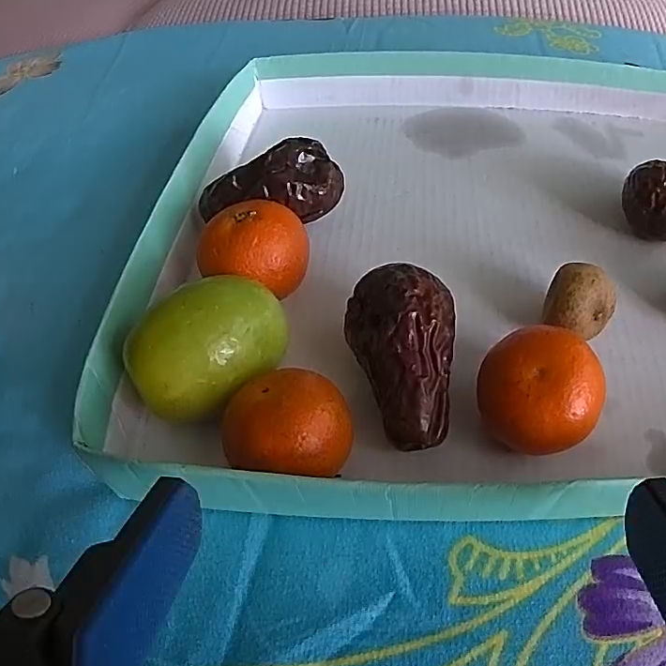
If this image loads line by line from the top down, which of the orange at (539, 391) or the dark round fruit at (664, 200) appears on screen first?
a. the orange
b. the dark round fruit
b
To move the dark round fruit at (664, 200) off the picture by the shortest route, should it be slid left or right?
a. left
b. right
b
